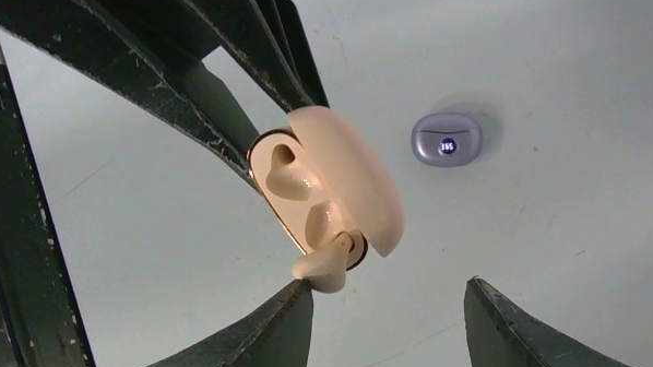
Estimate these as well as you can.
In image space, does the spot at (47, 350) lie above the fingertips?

No.

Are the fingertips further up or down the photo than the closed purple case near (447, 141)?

The fingertips are further down in the photo.

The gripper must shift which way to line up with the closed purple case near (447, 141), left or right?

It's right for the closed purple case near (447, 141).

